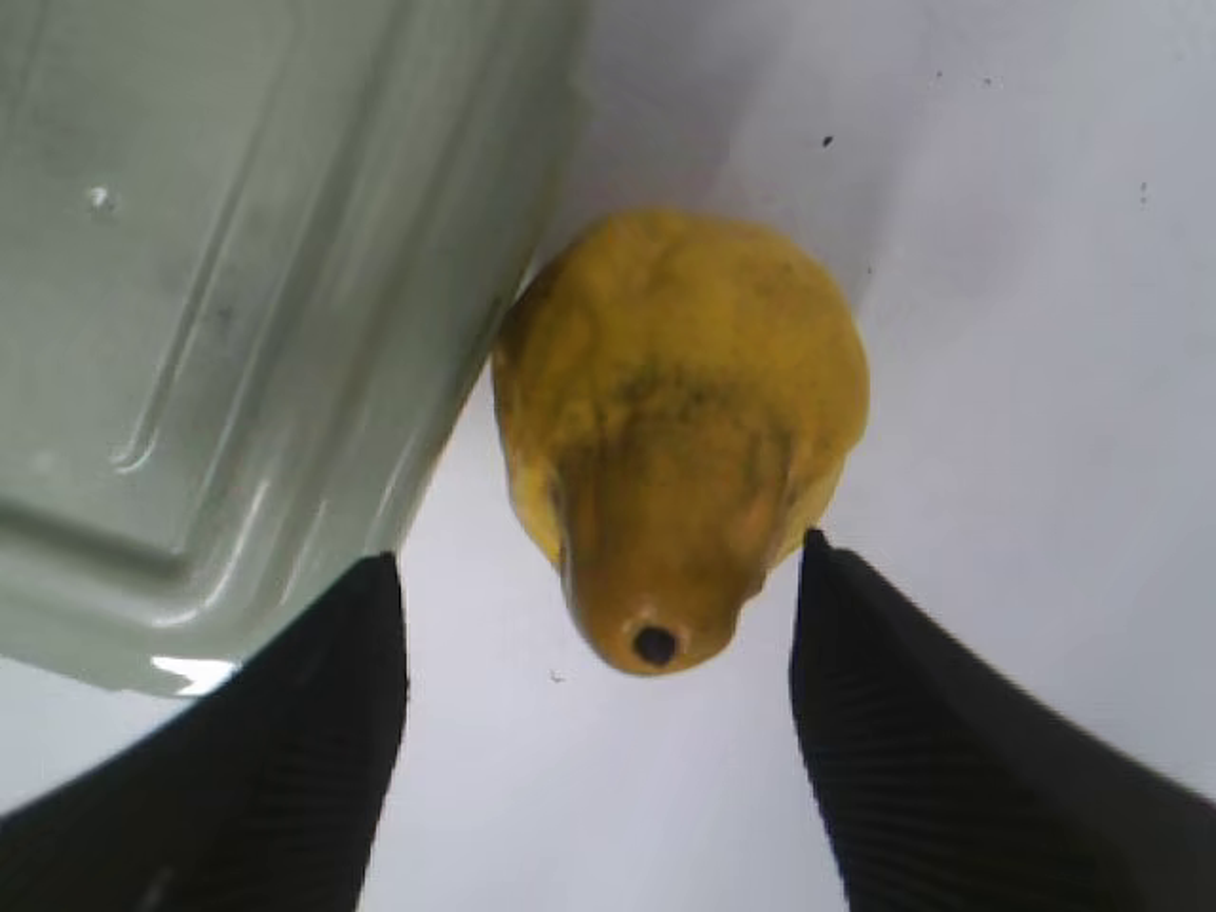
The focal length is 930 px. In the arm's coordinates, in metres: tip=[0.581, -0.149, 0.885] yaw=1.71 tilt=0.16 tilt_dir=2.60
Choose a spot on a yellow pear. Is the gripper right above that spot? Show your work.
Yellow pear: at (681, 380)
Where the gripper would land: (596, 588)
Error right in the image ≈ 0.016 m
Error up in the image ≈ 0.023 m
Image right, in the arm's axes = (cos(yaw), sin(yaw)) = (cos(1.71), sin(1.71)) = (-0.139, 0.990)
Image up, in the arm's axes = (-sin(yaw), cos(yaw)) = (-0.990, -0.139)
Move = error right · image right + error up · image up = 0.016 · (-0.139, 0.990) + 0.023 · (-0.990, -0.139) = (-0.025, 0.013) m
Target = tip + move = (0.581, -0.149) + (-0.025, 0.013) = (0.556, -0.136) m
Length of the move = √((-0.025)² + 0.013²) = 0.028 m
Lined up (within 0.02 m)? 0.028 ≥ 0.02, so no
